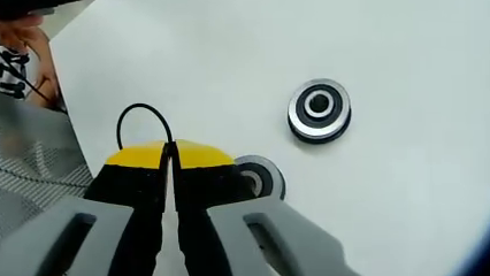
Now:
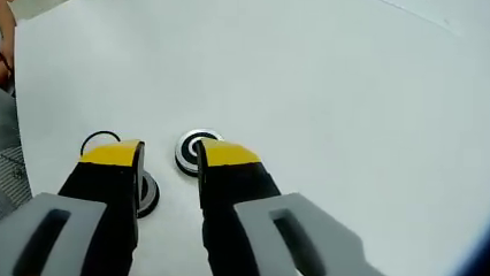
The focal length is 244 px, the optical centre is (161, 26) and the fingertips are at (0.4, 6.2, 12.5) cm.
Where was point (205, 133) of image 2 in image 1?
[321, 85]
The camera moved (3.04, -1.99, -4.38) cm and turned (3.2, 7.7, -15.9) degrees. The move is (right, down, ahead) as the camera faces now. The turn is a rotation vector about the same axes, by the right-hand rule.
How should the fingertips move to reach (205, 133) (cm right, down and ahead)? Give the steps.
In image 1: (321, 85)
Lens distortion: too large to triangulate
Depth ≈ 18.5 cm
Right of the camera ≈ 3.6 cm
Down from the camera ≈ 8.9 cm
Offset = (right, down, depth) - fingertips = (3.6, 8.9, 18.5) - (0.4, 6.2, 12.5) = (3.2, 2.7, 6.0) cm
Would the fingertips close on that exact spot? no
